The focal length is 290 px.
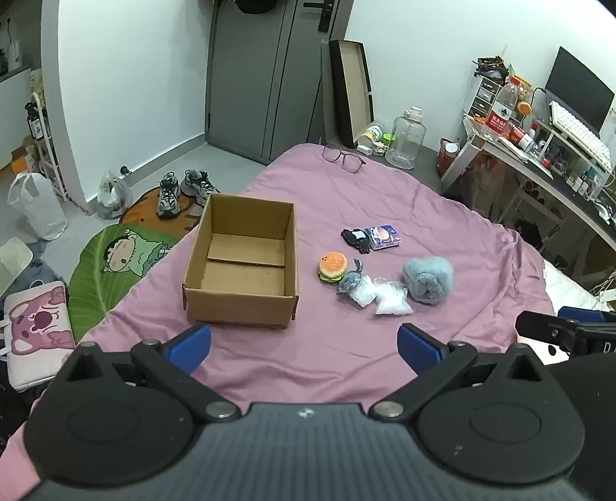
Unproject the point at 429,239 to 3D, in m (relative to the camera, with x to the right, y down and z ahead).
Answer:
(0.304, -0.044, 0.656)

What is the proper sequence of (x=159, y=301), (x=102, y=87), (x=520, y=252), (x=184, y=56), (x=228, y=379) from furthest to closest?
1. (x=184, y=56)
2. (x=102, y=87)
3. (x=520, y=252)
4. (x=159, y=301)
5. (x=228, y=379)

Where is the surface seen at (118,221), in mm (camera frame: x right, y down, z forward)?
(-868, -169, 1132)

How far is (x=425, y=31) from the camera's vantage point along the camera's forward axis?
0.852 meters

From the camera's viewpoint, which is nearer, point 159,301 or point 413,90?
point 159,301

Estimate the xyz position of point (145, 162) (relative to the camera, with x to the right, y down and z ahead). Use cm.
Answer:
(-87.8, -52.1, 134.7)

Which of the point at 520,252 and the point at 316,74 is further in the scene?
the point at 316,74

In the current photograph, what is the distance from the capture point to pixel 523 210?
1.098 meters

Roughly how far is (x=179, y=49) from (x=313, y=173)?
1.162 metres

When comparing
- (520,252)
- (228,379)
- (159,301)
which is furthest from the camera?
(520,252)

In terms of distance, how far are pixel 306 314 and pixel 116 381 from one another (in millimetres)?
418

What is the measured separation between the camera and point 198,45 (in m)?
1.199

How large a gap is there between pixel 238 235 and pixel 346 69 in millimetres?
824

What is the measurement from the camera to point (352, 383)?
0.371 m

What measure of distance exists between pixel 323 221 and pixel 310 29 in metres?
1.079

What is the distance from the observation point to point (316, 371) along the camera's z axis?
40.3 centimetres

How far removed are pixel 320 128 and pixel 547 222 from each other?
125.6cm

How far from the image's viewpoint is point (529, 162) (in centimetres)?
68.5

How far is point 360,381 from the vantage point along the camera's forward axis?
0.378 meters

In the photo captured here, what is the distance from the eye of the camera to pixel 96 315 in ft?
2.657

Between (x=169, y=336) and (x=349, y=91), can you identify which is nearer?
(x=169, y=336)

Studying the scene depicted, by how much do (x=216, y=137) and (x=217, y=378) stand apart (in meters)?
1.700

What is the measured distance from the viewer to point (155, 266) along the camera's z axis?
0.475 meters
